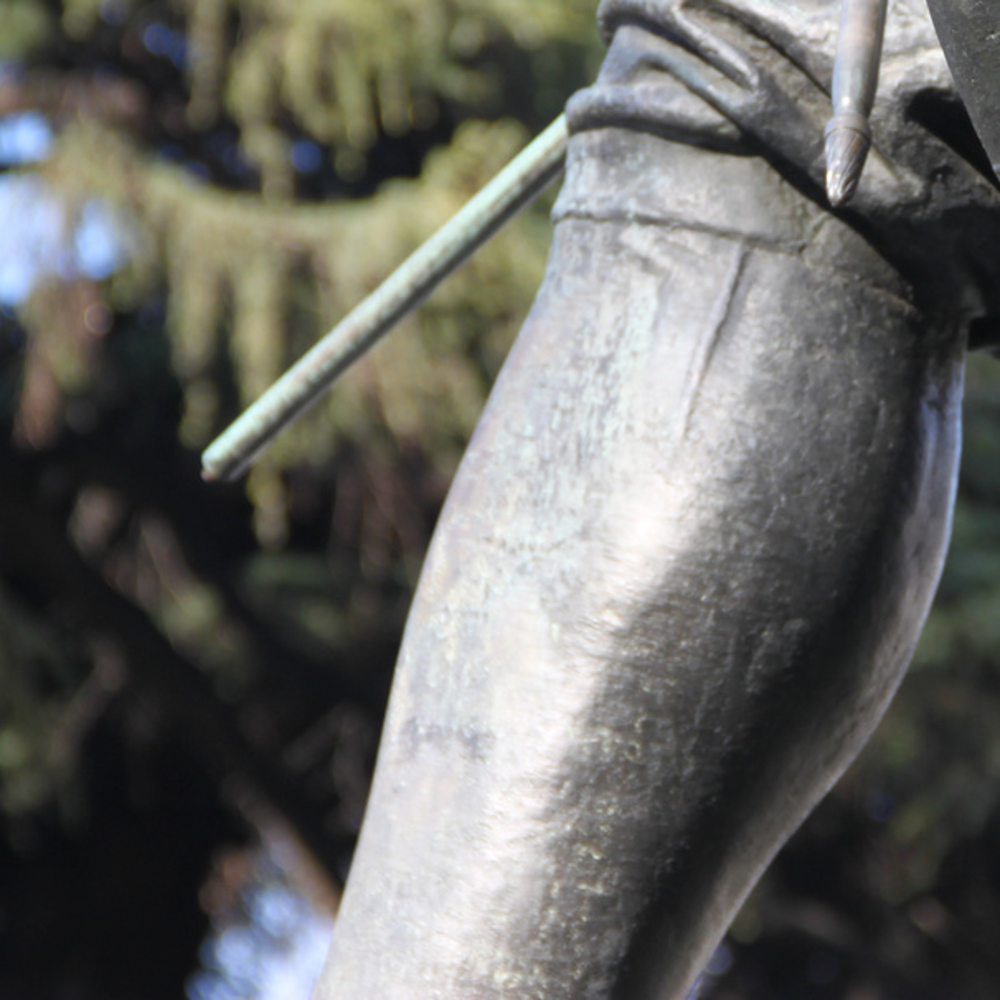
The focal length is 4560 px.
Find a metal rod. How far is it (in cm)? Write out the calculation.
Position in the image: (390, 304)
Opposite edges: (202, 477), (568, 132)
Size in the image = √((568 - 202)² + (477 - 132)²) = 503 px
True size ≈ 22.9 cm
Distance = focal length × true size / size in the image = 4560 × 22.9 / 503 = 207.6 cm
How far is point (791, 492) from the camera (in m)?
1.908
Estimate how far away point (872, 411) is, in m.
1.935
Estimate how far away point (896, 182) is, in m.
1.921
